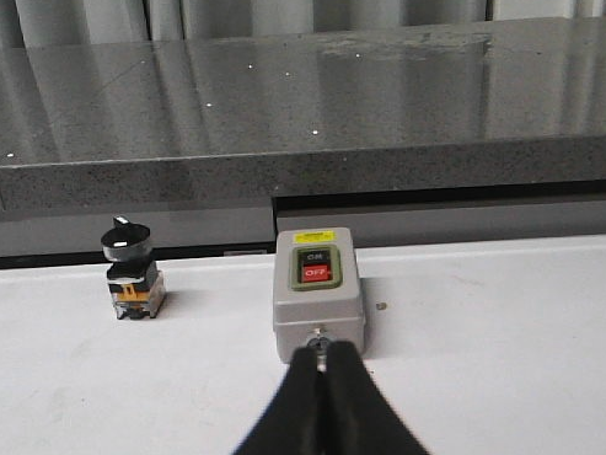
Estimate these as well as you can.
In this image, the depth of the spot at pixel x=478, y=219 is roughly 20.7 in.
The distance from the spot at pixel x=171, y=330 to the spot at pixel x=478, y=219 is 10.8 in.
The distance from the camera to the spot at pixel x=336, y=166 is 19.2 in.
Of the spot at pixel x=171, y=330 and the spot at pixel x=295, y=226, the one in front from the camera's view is the spot at pixel x=171, y=330.
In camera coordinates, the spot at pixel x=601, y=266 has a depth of 18.7 in.
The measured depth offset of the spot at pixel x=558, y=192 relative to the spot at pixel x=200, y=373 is 4.6 in.
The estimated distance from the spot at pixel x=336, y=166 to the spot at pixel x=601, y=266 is 8.8 in.
